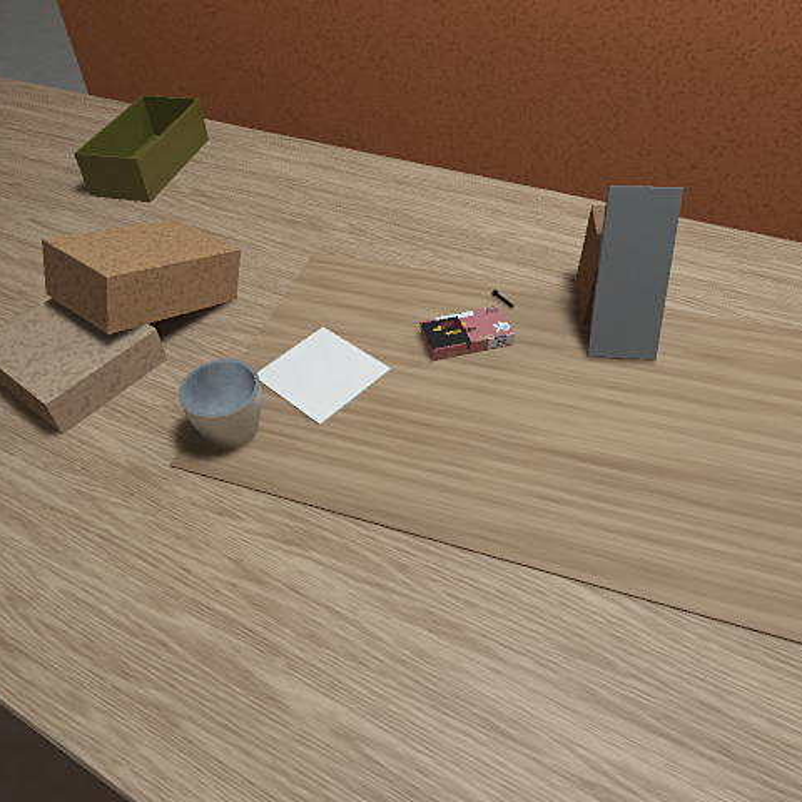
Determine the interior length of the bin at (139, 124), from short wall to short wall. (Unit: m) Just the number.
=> 0.132
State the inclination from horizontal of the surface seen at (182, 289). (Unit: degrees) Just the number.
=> 90
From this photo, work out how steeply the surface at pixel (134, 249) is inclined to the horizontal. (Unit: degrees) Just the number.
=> 20
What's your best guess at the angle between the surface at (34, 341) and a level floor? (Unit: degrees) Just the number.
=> 0
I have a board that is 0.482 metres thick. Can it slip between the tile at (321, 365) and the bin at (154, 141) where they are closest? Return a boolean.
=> false
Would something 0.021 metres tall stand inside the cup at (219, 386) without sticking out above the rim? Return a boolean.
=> true
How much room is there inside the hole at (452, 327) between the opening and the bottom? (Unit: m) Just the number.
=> 0.006
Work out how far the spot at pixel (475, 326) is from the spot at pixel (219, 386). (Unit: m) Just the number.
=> 0.187
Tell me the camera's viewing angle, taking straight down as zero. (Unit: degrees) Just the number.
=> 43
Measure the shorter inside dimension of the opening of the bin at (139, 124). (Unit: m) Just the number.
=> 0.067
